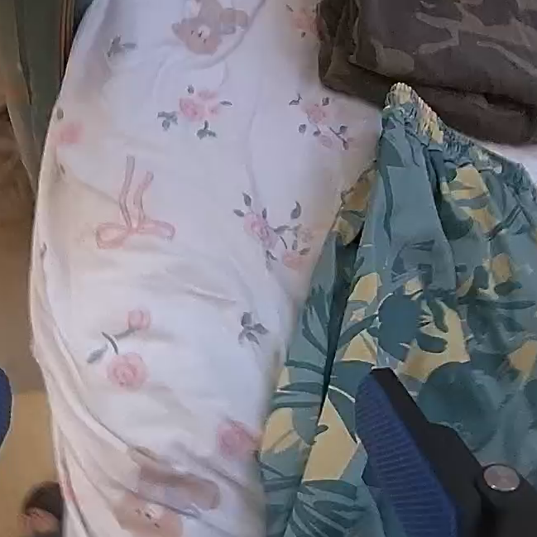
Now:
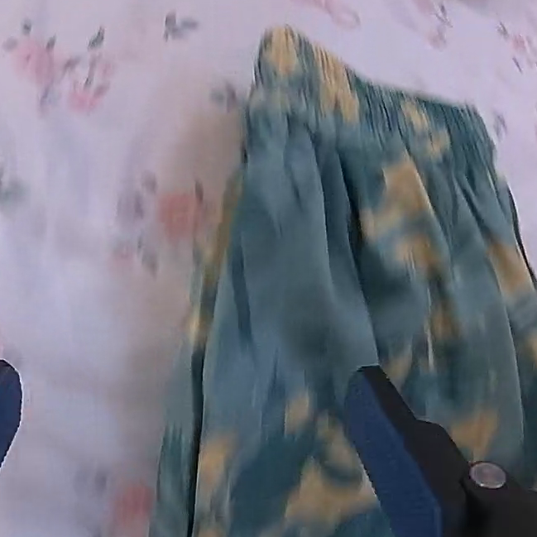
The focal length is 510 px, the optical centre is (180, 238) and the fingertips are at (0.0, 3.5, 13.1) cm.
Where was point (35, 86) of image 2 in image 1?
[262, 247]
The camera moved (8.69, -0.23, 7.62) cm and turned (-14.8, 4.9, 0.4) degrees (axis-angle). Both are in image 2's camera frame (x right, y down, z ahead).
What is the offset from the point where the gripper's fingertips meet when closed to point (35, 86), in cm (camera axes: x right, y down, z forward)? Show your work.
Match in image 1: (262, 247)
Lens distortion: large, but it has little effect on this depth
With the camera's turn undone = (262, 247) rotated by (14.8, -4.9, -0.4) degrees = (219, 113)
Shift in x = 219 - 35 = 184 px
Pixels from centre = 219 - 180 = 39 px
Depth = (focal length * move right - pixels from centre * move ahead) / shift = (510 * 8.69 - 39 * 7.62) / 184 = (4431.9 - 297.18) / 184 = 4134.72 / 184 = 22.5 cm
Right of the camera: about -6.7 cm
Down from the camera: about -7.1 cm
From the fingertips = (right, down, depth) - fingertips = (-6.7, -7.1, 22.5) - (0.0, 3.5, 13.1) = (-6.7, -10.6, 9.4) cm
Between the fingers? no
